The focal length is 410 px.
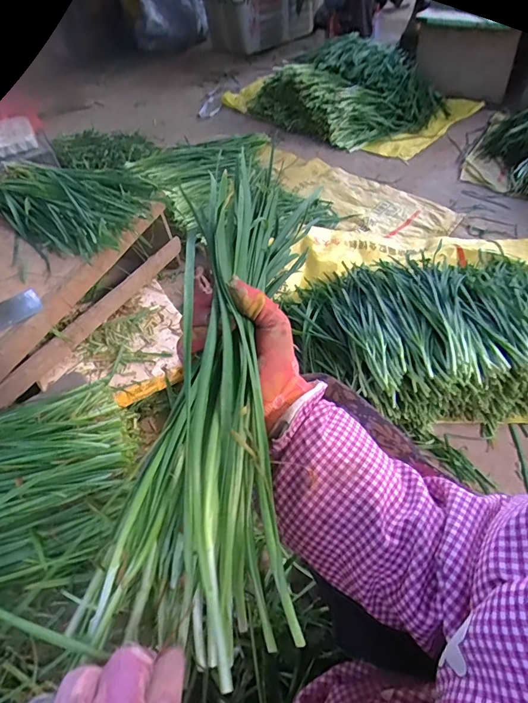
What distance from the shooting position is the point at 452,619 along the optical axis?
0.884ft

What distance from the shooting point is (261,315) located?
1.115 ft

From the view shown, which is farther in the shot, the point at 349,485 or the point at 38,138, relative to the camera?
the point at 38,138

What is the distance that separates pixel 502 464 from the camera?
0.736 meters

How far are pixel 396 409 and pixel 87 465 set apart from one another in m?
0.521

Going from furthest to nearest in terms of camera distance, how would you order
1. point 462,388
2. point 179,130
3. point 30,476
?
point 179,130, point 462,388, point 30,476

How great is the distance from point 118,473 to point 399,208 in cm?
110.8

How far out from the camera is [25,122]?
53.46 inches

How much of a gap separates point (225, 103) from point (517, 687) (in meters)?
1.984

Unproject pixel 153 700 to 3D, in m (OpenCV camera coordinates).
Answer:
(-0.053, 0.168, 0.198)

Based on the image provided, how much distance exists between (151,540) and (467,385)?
614mm

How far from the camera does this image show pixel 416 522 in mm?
300

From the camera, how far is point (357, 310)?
0.845 metres

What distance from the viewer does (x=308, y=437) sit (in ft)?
1.054

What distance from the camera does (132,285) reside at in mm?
942

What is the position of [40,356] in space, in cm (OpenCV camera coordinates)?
(-41.9, 0.9, 77.1)

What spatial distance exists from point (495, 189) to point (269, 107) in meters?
0.855

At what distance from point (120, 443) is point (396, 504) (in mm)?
329

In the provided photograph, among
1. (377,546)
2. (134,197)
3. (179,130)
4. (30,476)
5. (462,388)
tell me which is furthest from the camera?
(179,130)

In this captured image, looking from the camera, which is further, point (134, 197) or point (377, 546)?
point (134, 197)

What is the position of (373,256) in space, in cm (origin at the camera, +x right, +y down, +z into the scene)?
(29.0, -25.1, 108.8)

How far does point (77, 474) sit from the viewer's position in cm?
47.8

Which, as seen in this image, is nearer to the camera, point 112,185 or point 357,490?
point 357,490
